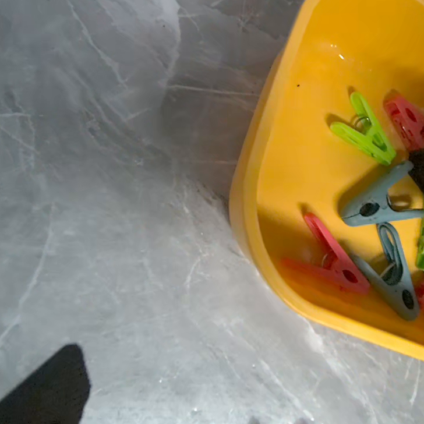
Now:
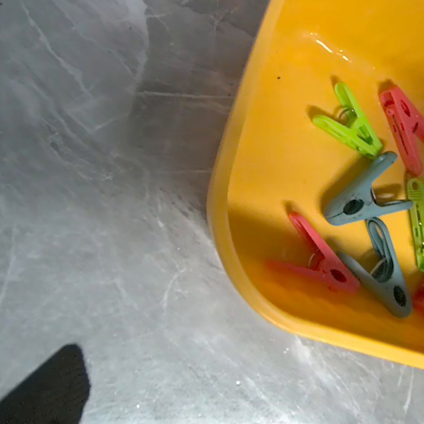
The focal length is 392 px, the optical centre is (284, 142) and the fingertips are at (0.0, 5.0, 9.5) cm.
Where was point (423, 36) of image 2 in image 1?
out of view
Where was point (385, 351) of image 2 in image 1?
[394, 343]
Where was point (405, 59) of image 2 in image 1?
[418, 72]
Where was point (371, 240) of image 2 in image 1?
[381, 244]
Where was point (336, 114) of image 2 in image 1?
[353, 122]
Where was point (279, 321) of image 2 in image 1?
[297, 305]
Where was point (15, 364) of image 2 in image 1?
[49, 334]
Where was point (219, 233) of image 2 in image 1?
[241, 224]
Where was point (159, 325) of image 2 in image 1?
[182, 305]
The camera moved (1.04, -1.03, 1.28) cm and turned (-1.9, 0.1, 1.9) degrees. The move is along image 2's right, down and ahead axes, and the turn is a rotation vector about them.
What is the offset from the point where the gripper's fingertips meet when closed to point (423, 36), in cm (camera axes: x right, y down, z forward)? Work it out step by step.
In image 1: out of view, so can't triangulate
Depth ≈ 22.2 cm
Right of the camera ≈ 7.9 cm
Down from the camera ≈ -5.6 cm
Offset = (right, down, depth) − fingertips = (7.9, -5.6, 22.2) − (0.0, 5.0, 9.5) = (7.9, -10.6, 12.7) cm
Is that point where the fingertips would close? no
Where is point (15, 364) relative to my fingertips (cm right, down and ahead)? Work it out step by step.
In image 1: (49, 334)
Lens distortion: small
Corrected for the turn = (49, 334) rotated by (1.9, -0.1, -1.9) degrees = (58, 326)
Shift in x = 58 − 15 = 43 px
Pixels from centre = 58 − 284 = -226 px
Depth = (focal length × move right − pixels from centre × move ahead) / shift = (392 × 1.04 − (-226) × 1.28) / 43 = (407.68 − (-289.28)) / 43 = 696.96 / 43 = 16.2 cm
Right of the camera ≈ -11.1 cm
Down from the camera ≈ 8.6 cm
Offset = (right, down, depth) − fingertips = (-11.1, 8.6, 16.2) − (0.0, 5.0, 9.5) = (-11.1, 3.6, 6.7) cm
Is that point where the fingertips would close? no
